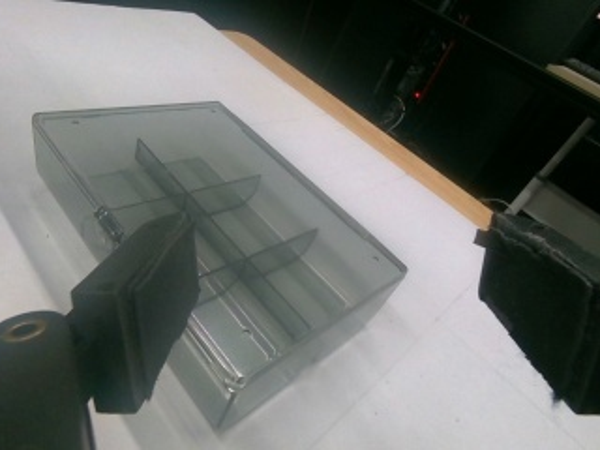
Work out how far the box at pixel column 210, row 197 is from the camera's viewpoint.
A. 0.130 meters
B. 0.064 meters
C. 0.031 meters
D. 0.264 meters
D. 0.264 meters
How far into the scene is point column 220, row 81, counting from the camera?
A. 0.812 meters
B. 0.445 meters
B. 0.445 meters
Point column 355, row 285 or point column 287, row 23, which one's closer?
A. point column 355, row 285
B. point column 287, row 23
A. point column 355, row 285
